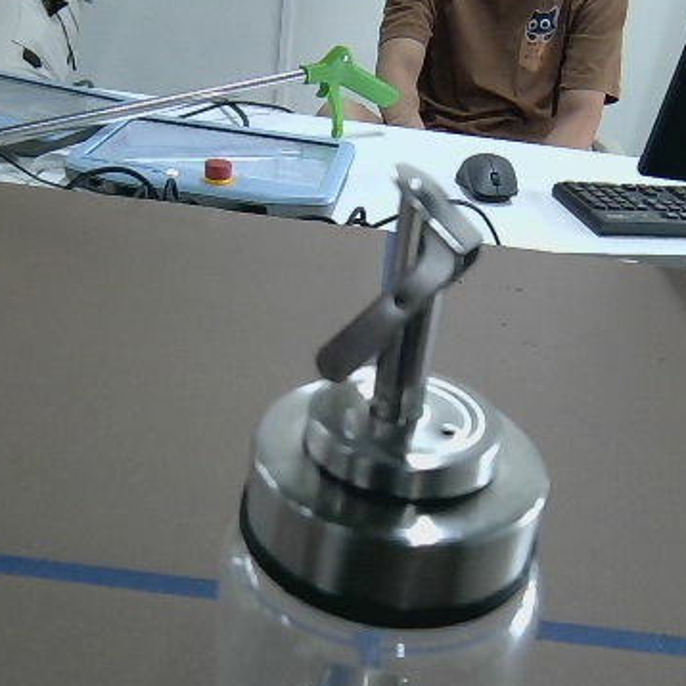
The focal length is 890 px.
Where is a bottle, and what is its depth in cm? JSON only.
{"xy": [378, 579], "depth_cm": 13.4}
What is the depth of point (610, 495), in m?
0.431
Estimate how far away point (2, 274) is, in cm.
55.2
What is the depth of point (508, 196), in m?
1.090
